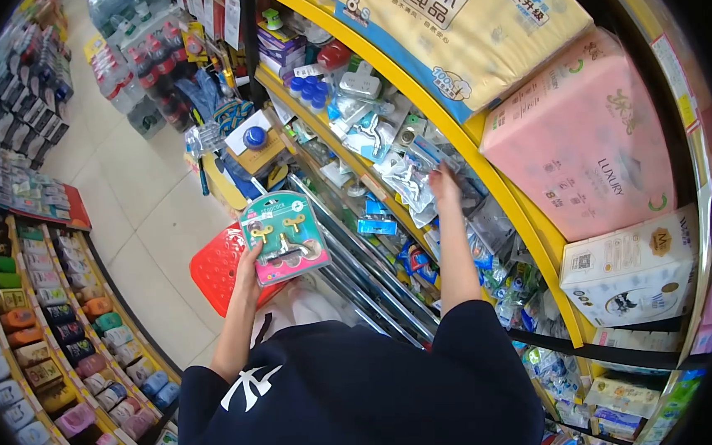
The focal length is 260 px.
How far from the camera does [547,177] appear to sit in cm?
29.1

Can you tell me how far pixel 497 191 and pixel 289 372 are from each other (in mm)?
391

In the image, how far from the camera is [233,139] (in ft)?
2.654

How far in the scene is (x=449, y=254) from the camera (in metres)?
0.435

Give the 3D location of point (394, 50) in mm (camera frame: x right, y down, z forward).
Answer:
(62, -260, 318)

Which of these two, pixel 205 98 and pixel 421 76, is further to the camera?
pixel 205 98

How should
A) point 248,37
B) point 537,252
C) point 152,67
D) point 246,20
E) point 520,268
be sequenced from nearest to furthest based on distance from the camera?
point 537,252
point 246,20
point 248,37
point 520,268
point 152,67

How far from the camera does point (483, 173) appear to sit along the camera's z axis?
366 millimetres

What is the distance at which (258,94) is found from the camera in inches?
31.97

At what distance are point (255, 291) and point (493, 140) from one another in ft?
1.523

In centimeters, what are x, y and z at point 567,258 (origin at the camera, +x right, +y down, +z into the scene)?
(40.5, 6.7, 35.8)

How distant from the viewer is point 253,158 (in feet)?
2.743

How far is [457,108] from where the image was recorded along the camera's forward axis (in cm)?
32.8

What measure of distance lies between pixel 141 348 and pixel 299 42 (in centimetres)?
150.6

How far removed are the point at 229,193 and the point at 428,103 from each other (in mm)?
885

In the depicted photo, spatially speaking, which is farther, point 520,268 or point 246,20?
point 520,268

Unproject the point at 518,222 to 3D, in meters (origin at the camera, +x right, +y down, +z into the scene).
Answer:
(0.280, -0.001, 0.374)

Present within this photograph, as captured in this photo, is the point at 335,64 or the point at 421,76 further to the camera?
the point at 335,64

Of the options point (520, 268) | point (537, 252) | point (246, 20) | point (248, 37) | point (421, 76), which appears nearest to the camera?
point (421, 76)

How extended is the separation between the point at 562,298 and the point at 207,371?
0.657m

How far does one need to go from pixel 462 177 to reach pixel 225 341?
0.654 meters

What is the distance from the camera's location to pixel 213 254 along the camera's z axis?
31.38 inches

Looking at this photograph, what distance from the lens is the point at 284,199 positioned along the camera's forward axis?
0.494 m
